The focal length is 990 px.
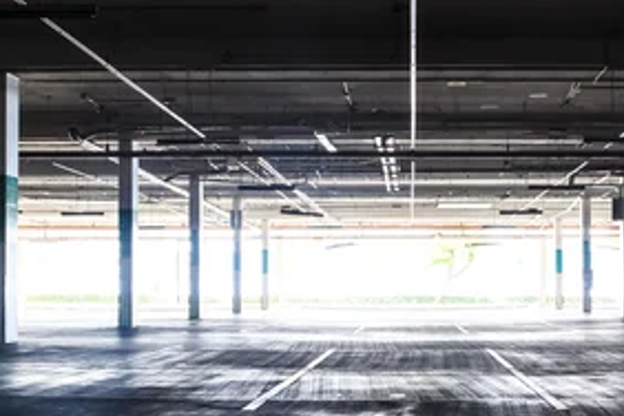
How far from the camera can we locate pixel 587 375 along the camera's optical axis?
1432 cm

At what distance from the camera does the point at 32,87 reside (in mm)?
27434

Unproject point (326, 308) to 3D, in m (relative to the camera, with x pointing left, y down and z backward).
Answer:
(-0.86, 5.80, -56.91)

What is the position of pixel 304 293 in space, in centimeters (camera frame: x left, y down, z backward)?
(51, 619, -7188)

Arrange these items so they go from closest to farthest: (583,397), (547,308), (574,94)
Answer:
(583,397), (574,94), (547,308)

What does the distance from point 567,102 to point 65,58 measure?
13552 mm

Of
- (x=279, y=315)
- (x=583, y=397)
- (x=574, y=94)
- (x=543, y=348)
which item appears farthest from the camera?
(x=279, y=315)

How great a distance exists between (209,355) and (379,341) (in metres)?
5.48

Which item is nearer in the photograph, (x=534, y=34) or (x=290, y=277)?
(x=534, y=34)

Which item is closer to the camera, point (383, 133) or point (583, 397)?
point (583, 397)

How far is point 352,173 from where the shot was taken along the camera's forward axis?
40.0 metres

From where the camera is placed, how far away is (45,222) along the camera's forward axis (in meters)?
68.2

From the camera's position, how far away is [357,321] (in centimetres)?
3595

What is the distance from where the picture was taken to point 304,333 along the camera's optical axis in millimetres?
27727

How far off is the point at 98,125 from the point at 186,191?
14.6 m

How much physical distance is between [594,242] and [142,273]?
3352 cm

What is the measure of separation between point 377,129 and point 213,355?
1198cm

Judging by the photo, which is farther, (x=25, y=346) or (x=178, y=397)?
(x=25, y=346)

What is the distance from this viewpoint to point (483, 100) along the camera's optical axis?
27474 mm

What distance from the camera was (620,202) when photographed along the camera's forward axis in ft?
134

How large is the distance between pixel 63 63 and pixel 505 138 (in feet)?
50.6

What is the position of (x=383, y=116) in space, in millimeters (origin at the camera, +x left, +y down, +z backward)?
(-2119, -2677, -28949)

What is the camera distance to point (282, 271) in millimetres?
70313
